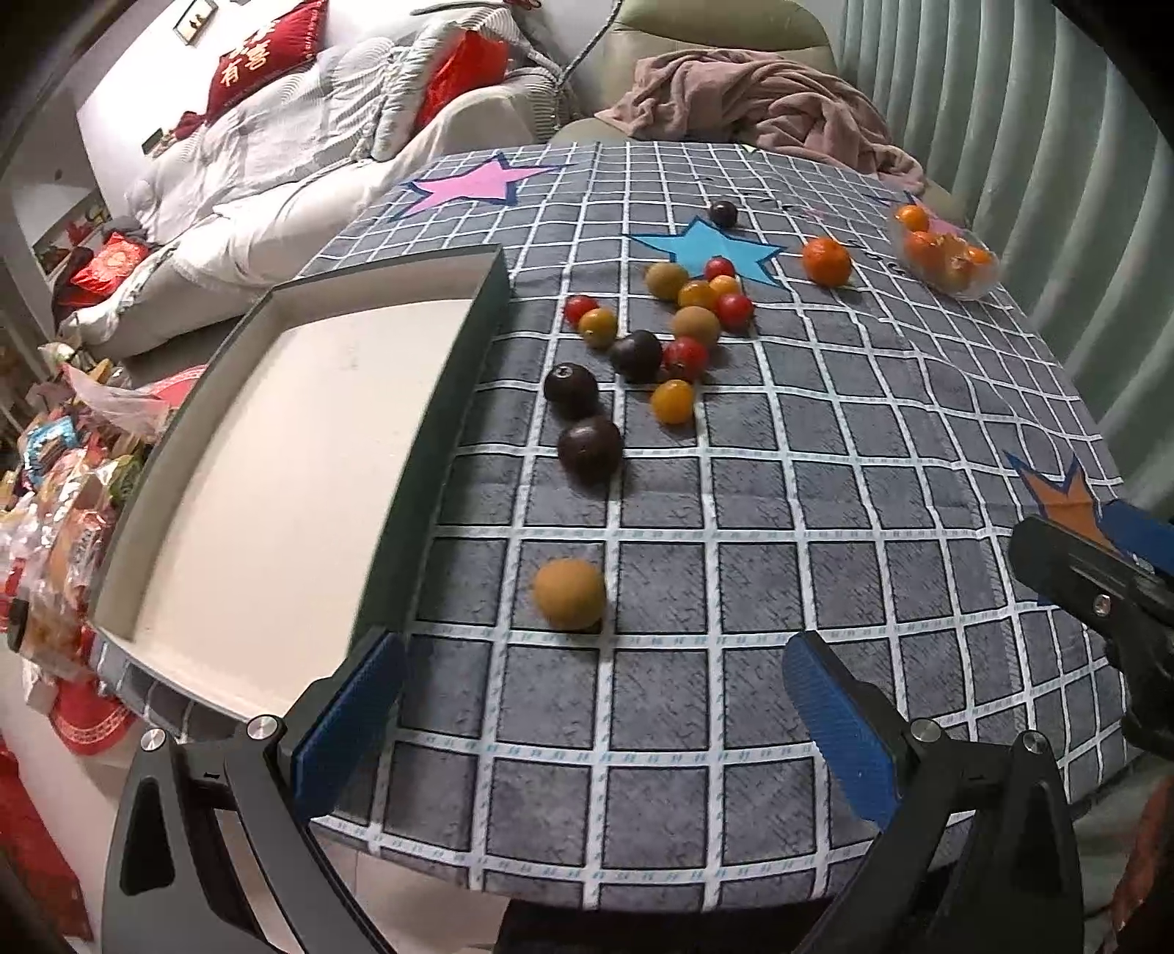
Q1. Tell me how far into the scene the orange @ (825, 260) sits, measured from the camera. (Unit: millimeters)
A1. About 258 mm

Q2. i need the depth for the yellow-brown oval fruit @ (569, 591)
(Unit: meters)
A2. About 0.149 m

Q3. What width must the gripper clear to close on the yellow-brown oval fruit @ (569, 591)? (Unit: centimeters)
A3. About 2.5 cm

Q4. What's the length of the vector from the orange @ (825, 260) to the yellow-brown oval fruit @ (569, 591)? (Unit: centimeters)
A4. About 28.8 cm

